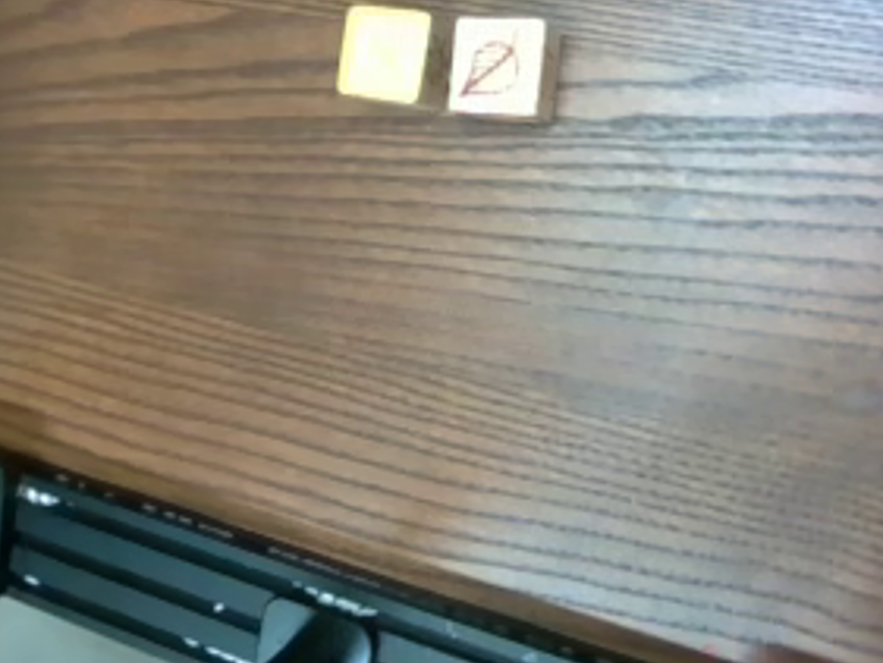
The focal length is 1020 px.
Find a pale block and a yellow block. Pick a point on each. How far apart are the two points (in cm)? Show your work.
Pale block: at (501, 70), depth ≈ 33.1 cm
Yellow block: at (388, 32), depth ≈ 34.4 cm
Difference across the image ≈ 4.0 cm
Depth difference = 34.4 - 33.1 = 1.3 cm
Total distance = √(difference across the image² + depth difference²) = √(4.0² + 1.3²) = 4.2 cm
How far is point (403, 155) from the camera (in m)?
0.379
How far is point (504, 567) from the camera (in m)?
0.384
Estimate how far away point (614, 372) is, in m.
0.358
